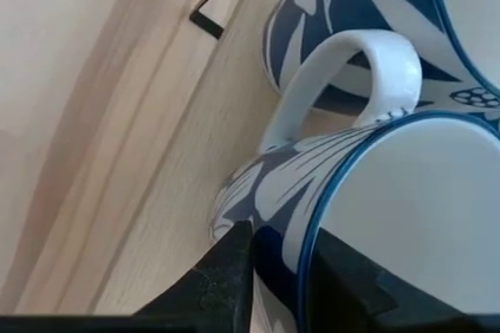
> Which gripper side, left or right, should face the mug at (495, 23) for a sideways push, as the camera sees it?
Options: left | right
right
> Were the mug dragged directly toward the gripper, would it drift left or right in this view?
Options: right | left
left
